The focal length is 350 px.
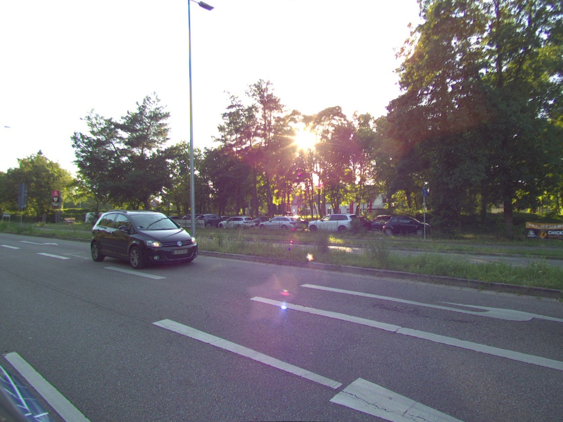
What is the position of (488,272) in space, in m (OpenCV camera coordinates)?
(4.17, 1.19, 6.96)

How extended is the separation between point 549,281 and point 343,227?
23.9 meters

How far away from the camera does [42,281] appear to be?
818cm

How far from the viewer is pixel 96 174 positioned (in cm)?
3813

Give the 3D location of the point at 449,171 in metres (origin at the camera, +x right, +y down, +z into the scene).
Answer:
(10.60, -2.40, 21.81)

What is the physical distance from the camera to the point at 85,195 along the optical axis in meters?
50.6

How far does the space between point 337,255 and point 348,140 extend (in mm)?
39787

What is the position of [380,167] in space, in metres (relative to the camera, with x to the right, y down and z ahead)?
(10.02, -4.23, 35.19)

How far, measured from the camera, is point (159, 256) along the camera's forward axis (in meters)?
9.55

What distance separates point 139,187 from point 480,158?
130 ft

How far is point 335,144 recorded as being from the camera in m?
43.4

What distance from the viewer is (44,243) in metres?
19.5

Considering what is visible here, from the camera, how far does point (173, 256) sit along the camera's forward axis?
32.4 feet

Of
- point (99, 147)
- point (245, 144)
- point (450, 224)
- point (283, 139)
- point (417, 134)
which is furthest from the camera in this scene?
point (245, 144)

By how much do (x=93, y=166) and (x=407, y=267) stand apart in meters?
41.6

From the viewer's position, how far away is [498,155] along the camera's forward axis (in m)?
20.4

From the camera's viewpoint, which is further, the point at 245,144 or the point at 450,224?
the point at 245,144

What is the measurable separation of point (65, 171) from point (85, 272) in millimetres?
77984

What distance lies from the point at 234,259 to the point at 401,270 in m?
5.42

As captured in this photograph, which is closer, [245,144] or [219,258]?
[219,258]

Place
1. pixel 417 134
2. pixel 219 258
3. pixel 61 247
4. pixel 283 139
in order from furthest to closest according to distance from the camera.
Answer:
pixel 283 139
pixel 417 134
pixel 61 247
pixel 219 258

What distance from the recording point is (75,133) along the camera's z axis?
119 ft

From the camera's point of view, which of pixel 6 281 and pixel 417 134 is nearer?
pixel 6 281
